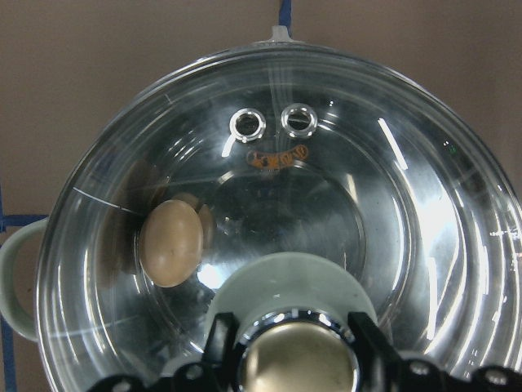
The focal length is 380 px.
the egg at 170,242 size along longest axis = 0.057 metres
the egg at 170,242 width, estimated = 0.040 metres
the lid at 351,188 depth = 0.270 metres
